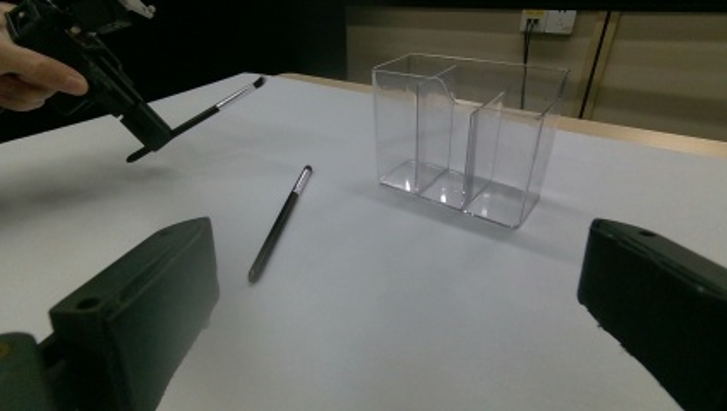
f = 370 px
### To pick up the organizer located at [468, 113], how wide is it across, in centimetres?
12.9 centimetres

